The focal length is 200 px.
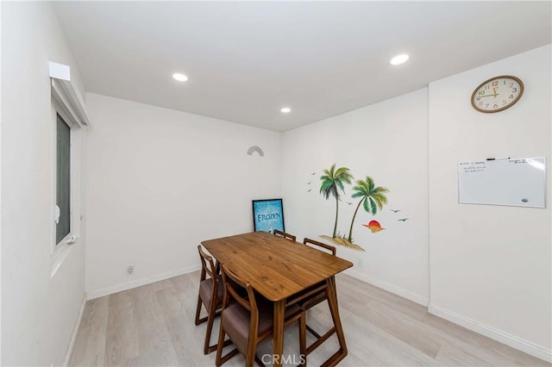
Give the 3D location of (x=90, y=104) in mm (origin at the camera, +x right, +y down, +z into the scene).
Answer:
(-2317, -984, 2496)

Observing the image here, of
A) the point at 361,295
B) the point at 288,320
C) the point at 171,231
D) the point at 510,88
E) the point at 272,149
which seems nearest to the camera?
the point at 288,320

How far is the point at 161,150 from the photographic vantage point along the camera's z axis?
3.02 meters

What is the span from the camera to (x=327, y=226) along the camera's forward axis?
357cm

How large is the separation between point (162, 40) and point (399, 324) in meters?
3.45

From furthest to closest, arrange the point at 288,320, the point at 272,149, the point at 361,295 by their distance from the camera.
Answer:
the point at 272,149 → the point at 361,295 → the point at 288,320

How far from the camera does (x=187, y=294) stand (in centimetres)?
264

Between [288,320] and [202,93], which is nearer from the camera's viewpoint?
[288,320]

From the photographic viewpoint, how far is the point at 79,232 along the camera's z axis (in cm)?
213

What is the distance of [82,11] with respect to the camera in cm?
133

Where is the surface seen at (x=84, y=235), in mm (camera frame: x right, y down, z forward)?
(-2333, 634, 2434)

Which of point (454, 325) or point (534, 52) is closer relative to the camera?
point (534, 52)

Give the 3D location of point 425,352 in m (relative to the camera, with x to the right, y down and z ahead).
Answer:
(1.30, 1.48, 1.74)

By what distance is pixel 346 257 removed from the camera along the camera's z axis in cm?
325

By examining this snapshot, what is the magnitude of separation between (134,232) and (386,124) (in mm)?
3829

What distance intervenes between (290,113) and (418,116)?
1.77 metres

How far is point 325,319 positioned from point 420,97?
281 centimetres

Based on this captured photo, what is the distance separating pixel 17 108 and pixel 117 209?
7.22 feet

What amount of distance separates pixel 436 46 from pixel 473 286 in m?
2.30

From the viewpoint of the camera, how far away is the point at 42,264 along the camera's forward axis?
116 cm

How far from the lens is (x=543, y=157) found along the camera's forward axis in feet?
5.51

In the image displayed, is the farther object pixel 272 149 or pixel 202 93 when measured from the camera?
pixel 272 149

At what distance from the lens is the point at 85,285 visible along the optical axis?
2.48 m
